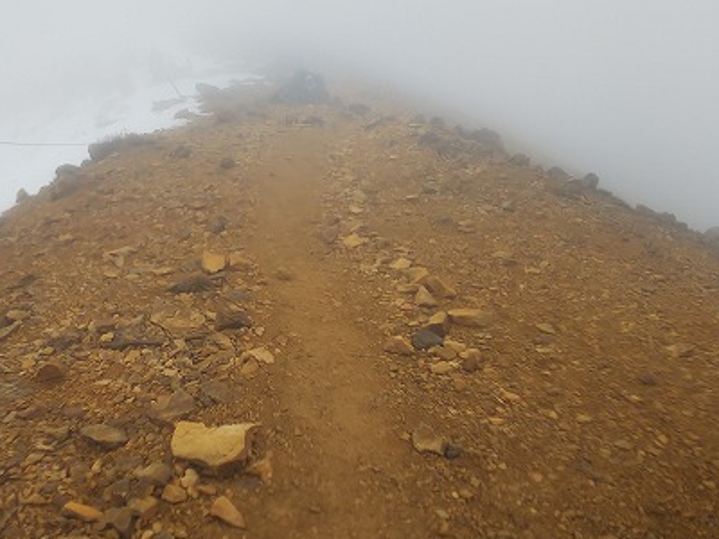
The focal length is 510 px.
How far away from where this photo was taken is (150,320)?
7133mm

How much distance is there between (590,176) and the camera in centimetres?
1563

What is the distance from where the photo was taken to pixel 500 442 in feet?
19.0

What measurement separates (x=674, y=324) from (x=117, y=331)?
8253mm

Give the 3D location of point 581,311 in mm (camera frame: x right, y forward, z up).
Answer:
(3347, 8669, -670)

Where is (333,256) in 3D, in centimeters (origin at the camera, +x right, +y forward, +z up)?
(-57, 997, 25)

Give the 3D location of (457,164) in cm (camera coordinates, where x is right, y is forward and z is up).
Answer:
(265, 1548, 299)

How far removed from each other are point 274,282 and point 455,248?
3.79 m

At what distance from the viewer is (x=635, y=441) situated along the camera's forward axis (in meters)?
5.97

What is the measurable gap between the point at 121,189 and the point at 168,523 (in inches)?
397

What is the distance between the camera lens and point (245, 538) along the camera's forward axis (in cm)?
432

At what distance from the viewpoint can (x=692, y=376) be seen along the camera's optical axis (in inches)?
286

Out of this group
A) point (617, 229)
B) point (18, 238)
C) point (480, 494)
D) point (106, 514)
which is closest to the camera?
point (106, 514)

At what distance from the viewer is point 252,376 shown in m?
6.24

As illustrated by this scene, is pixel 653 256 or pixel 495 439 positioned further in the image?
pixel 653 256

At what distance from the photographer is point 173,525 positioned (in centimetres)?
428

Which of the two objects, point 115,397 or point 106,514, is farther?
point 115,397

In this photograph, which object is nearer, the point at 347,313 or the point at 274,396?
the point at 274,396

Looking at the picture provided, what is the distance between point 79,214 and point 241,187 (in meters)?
4.01

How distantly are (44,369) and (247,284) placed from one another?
3.43 m

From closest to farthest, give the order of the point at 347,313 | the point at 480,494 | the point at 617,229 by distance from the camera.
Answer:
the point at 480,494, the point at 347,313, the point at 617,229

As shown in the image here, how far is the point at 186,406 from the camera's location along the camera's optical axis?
5.54m

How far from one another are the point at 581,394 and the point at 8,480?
6.38 m
